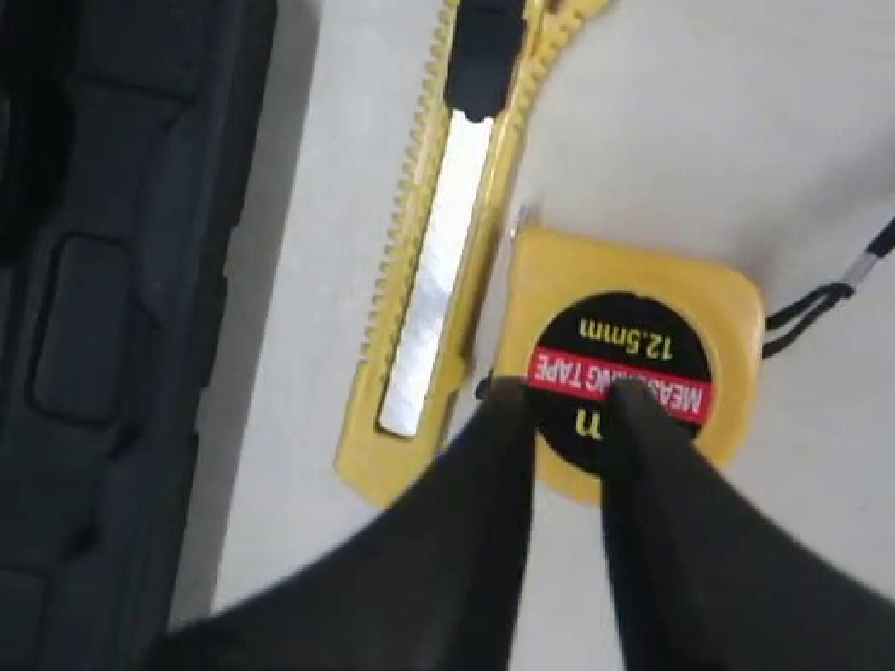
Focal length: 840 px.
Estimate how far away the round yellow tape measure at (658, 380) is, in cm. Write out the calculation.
True span ~ 5.7 cm
Edge pixels: (498, 353), (753, 396)
Span in the image = sqrt((753 - 498)**2 + (396 - 353)**2) = 259 px
Depth = focal length * true span / span in the image = 840 * 5.7 / 259 = 18.5 cm
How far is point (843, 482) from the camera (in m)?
0.207
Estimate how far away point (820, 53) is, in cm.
20.1
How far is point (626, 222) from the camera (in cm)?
20.4
